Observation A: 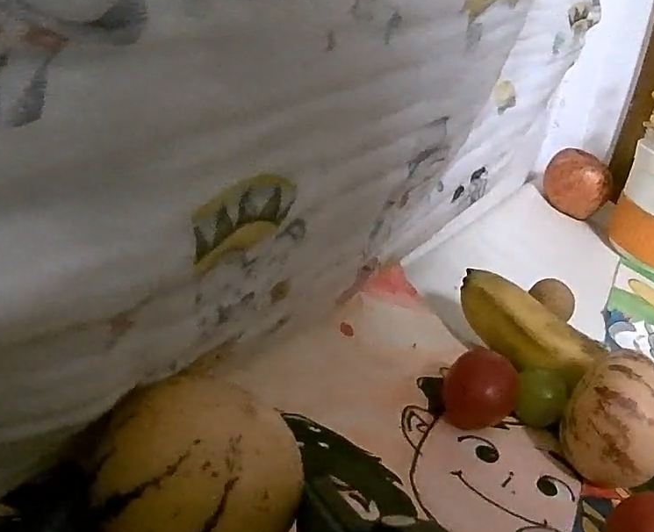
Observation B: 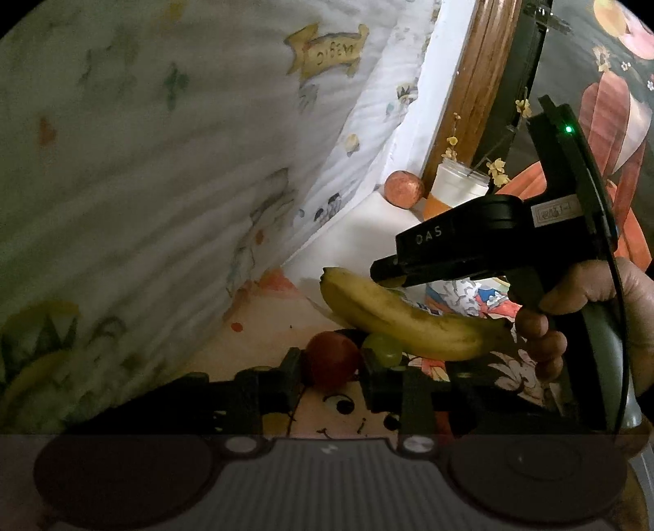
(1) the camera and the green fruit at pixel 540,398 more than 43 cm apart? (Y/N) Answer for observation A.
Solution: N
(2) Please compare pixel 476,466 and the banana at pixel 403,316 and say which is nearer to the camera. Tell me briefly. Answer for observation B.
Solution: Pixel 476,466 is closer.
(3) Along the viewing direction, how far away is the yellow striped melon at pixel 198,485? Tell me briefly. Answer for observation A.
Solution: Depth: 12.1 cm.
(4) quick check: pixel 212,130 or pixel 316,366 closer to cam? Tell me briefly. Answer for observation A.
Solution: It's pixel 212,130.
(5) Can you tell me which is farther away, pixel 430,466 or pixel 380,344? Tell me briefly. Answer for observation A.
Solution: Pixel 380,344 is farther.
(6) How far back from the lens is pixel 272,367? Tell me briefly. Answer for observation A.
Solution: Depth: 22.9 cm.
